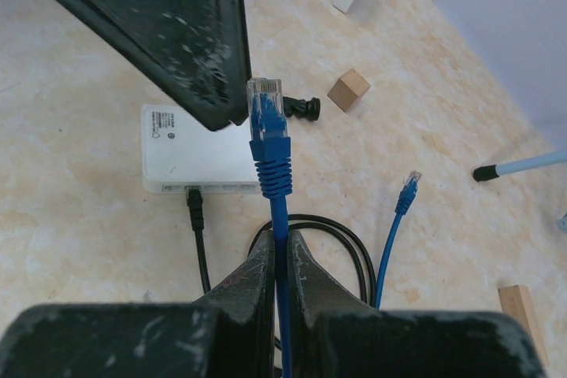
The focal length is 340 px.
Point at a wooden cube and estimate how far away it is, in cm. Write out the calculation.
Position in the image: (352, 86)
Edge pixels: (335, 102), (361, 76)
Size in the image = sqrt((361 - 335)^2 + (102 - 76)^2) = 37 px
True size: about 4.0 cm
Distance = focal length * true size / size in the image = 340 * 4.0 / 37 = 36.8 cm
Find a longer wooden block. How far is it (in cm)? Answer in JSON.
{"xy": [514, 294], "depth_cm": 35.0}
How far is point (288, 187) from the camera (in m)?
0.13
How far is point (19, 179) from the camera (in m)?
0.23
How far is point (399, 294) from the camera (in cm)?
31.5
